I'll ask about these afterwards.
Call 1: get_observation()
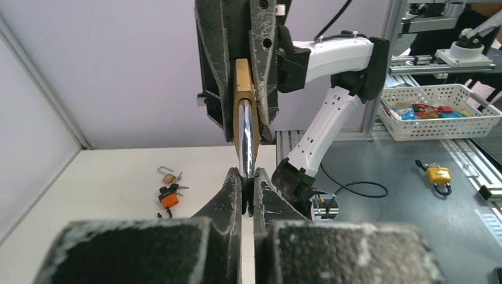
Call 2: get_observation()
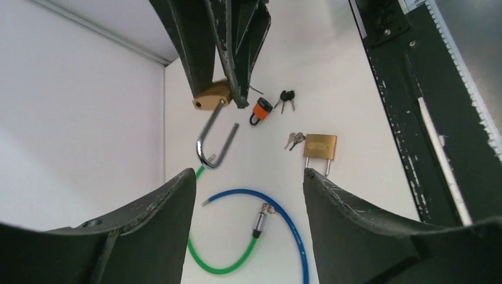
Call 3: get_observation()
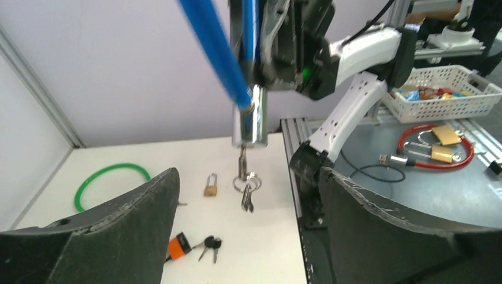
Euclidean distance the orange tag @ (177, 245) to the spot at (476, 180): 72.7 cm
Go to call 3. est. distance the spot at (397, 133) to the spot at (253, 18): 72.6 cm
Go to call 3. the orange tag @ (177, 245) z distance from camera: 54.0 cm
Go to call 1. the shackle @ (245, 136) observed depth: 14.3 cm
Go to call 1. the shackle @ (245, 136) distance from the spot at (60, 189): 87.5 cm
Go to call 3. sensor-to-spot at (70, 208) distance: 66.6 cm
